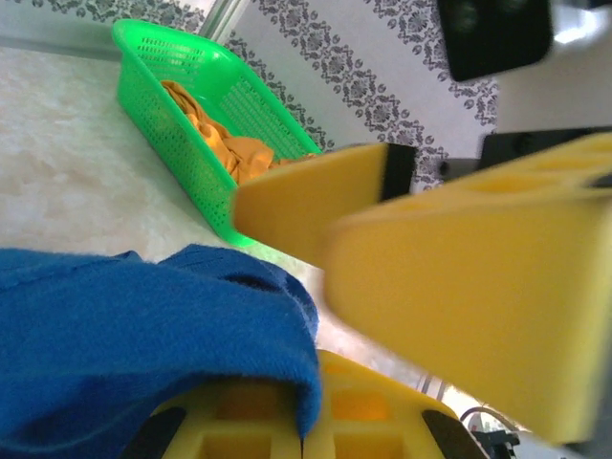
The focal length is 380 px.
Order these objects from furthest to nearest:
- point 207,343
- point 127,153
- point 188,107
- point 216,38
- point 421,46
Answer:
1. point 216,38
2. point 421,46
3. point 188,107
4. point 127,153
5. point 207,343

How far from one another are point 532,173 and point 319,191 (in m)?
0.081

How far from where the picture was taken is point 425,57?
588mm

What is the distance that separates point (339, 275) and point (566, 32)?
0.101m

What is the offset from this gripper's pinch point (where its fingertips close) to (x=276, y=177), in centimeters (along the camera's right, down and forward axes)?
(-0.9, -5.3, 3.5)

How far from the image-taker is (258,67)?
0.733 meters

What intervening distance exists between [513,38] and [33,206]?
0.416 m

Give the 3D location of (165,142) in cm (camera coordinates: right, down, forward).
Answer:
(-17.7, -11.9, 49.8)

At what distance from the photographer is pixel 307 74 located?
0.689 m

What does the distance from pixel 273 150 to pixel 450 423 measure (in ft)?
1.964

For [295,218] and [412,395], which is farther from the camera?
[295,218]

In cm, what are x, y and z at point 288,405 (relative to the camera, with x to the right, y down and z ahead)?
(-0.2, 3.0, 6.5)

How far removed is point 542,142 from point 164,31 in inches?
23.16

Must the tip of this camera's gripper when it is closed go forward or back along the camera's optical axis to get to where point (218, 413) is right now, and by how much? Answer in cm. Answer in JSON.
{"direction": "back", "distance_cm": 2.9}

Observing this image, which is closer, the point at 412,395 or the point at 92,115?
the point at 412,395

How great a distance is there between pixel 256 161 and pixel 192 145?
0.110m

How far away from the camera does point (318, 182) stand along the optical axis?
134mm

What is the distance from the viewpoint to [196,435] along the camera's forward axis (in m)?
0.057

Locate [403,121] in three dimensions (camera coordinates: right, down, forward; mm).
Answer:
(174, -186, 630)

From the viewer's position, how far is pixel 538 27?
0.348ft

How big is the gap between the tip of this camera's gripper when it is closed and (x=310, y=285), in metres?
0.477

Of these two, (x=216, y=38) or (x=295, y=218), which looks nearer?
(x=295, y=218)

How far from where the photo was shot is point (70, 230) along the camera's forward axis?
0.376 meters

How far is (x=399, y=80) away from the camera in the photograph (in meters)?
0.616

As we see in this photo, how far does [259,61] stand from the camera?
728mm

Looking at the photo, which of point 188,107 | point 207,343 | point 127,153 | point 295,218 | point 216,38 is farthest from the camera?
point 216,38

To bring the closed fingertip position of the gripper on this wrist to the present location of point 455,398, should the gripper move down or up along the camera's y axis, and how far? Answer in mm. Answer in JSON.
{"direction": "down", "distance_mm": 242}
